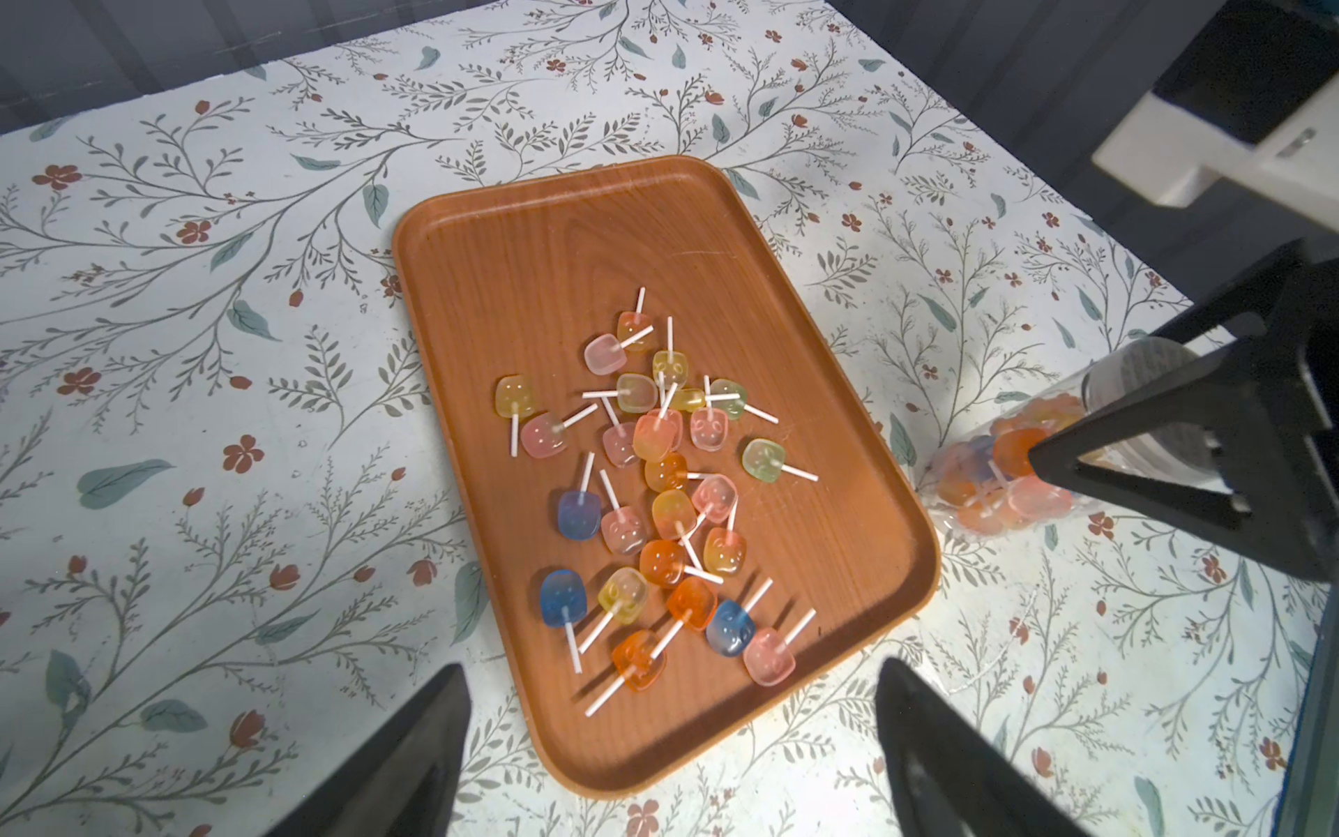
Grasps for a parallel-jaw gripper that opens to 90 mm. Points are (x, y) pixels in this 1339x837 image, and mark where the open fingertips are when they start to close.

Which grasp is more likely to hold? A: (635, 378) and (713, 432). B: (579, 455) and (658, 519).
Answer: A

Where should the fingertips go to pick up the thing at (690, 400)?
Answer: [[600, 402], [715, 454]]

